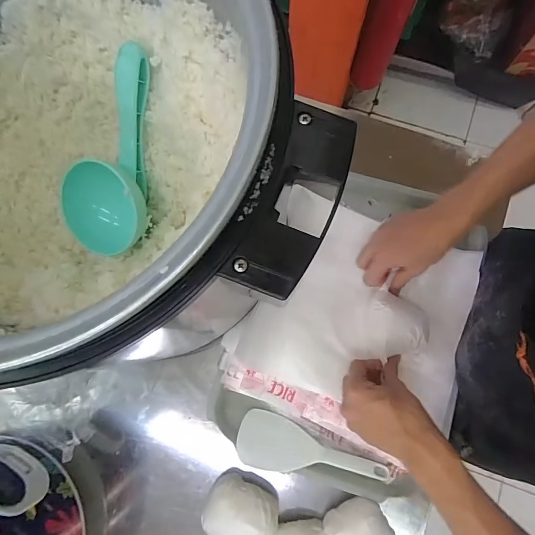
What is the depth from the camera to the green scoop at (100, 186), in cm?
37.7
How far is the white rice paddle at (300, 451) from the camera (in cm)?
45.5
